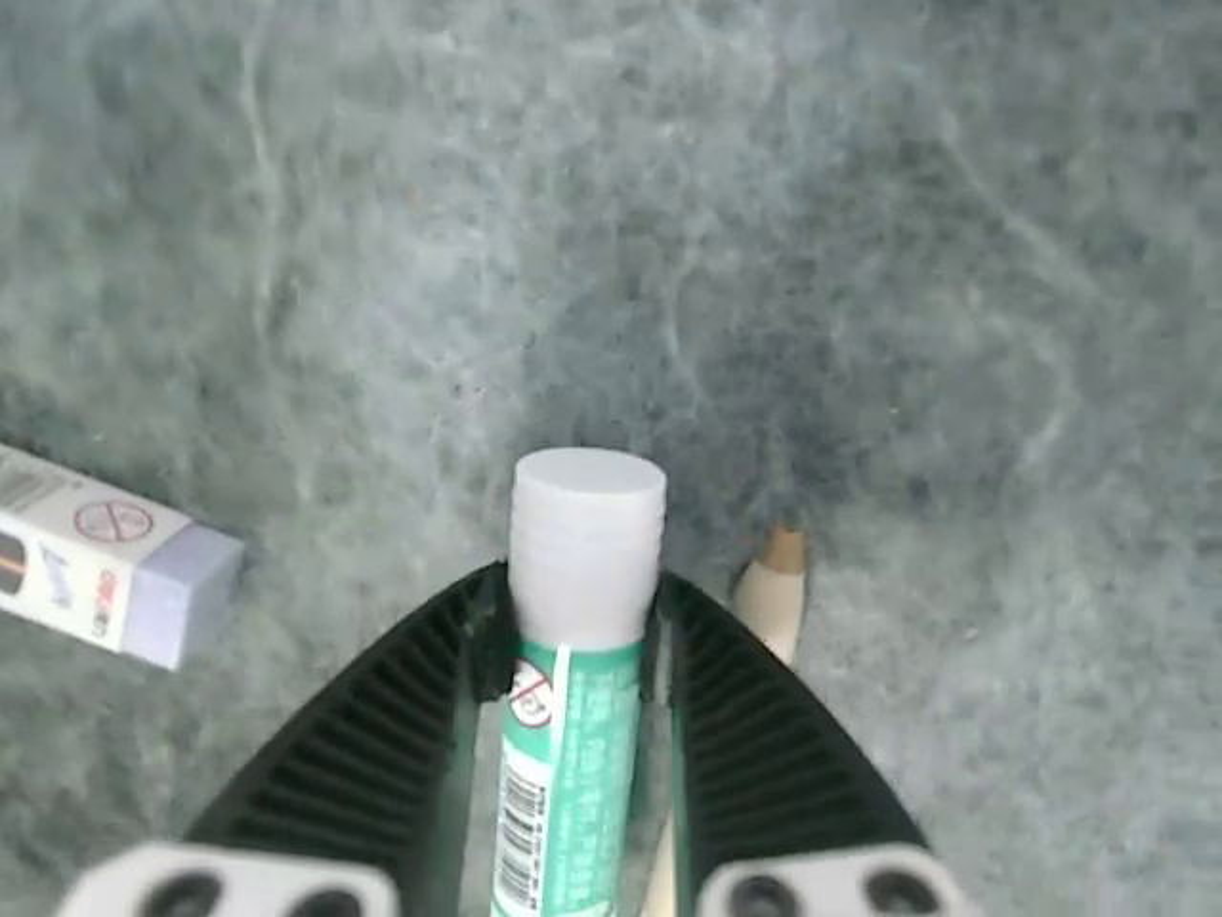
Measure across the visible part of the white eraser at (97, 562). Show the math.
True span ~ 2.2 cm
Opposite edges: (70, 634), (125, 492)
Span in pixels = sqrt((125 - 70)**2 + (634 - 492)**2) = 152 px
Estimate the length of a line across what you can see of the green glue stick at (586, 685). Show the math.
True span ~ 1.7 cm
Opposite edges: (514, 680), (638, 689)
Span in pixels = sqrt((638 - 514)**2 + (689 - 680)**2) = 124 px
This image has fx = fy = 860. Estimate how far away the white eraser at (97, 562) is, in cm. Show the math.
Distance from the camera = focal length * true span / span in pixels = 860 * 2.2 / 152 = 12.4 cm
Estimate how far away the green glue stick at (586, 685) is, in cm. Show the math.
Distance from the camera = focal length * true span / span in pixels = 860 * 1.7 / 124 = 11.8 cm
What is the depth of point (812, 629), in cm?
13.1
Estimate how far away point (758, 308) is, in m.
0.12
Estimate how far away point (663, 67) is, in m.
0.11
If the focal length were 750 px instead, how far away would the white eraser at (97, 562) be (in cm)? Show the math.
Distance from the camera = focal length * true span / span in pixels = 750 * 2.2 / 152 = 10.9 cm
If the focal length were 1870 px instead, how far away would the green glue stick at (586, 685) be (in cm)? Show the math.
Distance from the camera = focal length * true span / span in pixels = 1870 * 1.7 / 124 = 25.6 cm
